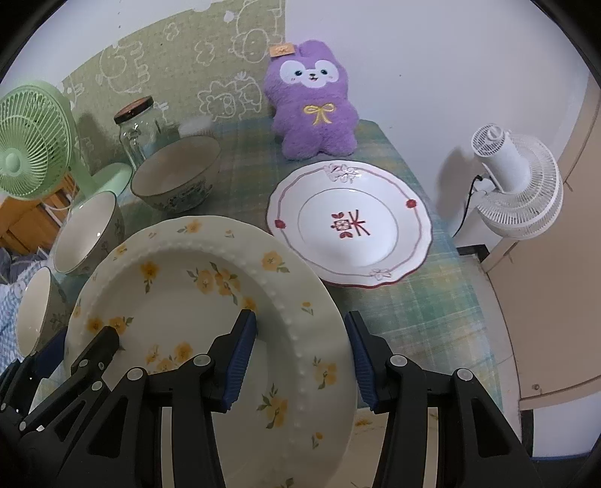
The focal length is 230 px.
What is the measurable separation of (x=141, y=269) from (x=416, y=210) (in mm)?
266

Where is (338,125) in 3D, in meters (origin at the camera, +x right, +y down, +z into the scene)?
(0.056, -0.188, 0.289)

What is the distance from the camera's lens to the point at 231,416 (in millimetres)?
103

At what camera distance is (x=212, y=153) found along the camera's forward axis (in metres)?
0.250

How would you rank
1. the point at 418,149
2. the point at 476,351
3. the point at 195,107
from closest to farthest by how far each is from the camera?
the point at 476,351 → the point at 195,107 → the point at 418,149

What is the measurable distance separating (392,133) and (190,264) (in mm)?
513

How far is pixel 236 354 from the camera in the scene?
82 mm

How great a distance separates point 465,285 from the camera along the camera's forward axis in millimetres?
210

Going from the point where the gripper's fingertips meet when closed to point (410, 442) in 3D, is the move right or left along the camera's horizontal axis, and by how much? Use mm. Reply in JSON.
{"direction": "right", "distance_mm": 28}

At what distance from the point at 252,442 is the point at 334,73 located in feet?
1.391

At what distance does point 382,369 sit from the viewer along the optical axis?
73 mm

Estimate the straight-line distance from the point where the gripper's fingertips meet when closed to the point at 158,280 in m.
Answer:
0.099

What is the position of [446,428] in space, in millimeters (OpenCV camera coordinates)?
(51, 60, 51)

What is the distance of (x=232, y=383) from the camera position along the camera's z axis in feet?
0.235

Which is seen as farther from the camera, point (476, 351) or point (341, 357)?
point (476, 351)

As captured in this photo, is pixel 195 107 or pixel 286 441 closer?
pixel 286 441

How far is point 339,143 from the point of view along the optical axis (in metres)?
0.309

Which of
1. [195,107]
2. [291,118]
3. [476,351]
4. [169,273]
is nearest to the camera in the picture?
[169,273]

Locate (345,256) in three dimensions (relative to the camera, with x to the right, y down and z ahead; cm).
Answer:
(4.6, -0.1, 22.9)

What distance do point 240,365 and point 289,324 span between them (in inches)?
1.16

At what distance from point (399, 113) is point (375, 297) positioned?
431 mm

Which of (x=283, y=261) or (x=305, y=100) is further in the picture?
(x=305, y=100)

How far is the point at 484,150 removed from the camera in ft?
1.041

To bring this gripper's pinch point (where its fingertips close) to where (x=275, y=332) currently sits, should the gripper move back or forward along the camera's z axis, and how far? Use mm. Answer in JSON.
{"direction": "back", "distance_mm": 21}

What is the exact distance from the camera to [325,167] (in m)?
0.270

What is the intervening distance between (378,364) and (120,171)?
1.660 ft

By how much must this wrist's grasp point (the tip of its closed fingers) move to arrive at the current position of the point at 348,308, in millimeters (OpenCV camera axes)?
(44, 11, 77)
